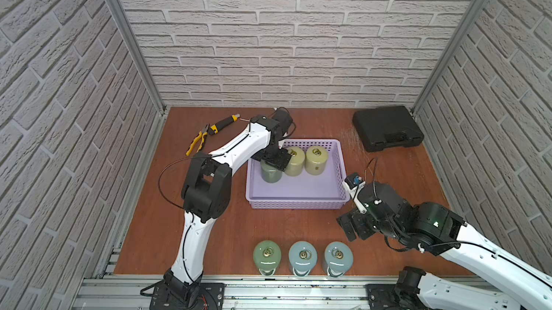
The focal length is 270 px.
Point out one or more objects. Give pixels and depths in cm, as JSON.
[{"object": "black plastic tool case", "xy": [389, 127], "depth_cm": 108.8}, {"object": "yellow black utility knife", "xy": [214, 129], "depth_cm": 112.9}]
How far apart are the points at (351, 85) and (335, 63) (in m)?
0.146
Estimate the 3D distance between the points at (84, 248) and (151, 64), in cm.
69.1
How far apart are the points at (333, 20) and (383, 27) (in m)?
0.190
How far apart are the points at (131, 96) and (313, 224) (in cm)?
81.9
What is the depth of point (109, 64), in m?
0.886
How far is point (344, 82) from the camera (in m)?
1.161
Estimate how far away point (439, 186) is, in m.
0.992
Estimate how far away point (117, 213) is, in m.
0.951
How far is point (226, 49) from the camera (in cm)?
104.0
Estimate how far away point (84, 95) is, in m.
0.764
